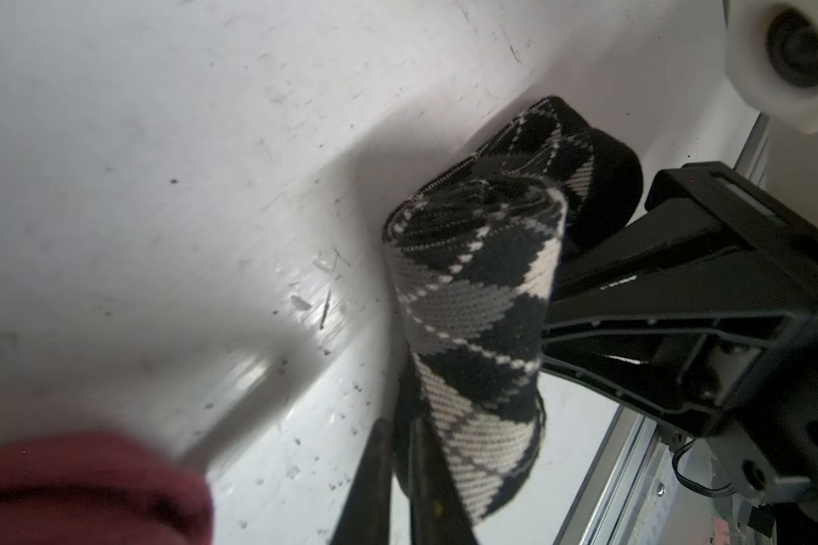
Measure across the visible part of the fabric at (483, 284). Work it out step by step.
Physical size ~ 14.5 cm
Edge pixels: (403, 486), (557, 98)
Size in the image = sqrt((557 - 403)**2 + (486 - 98)**2) = 417 px
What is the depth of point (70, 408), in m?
0.077
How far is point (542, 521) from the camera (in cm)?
20.4
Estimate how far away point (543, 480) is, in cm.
20.0
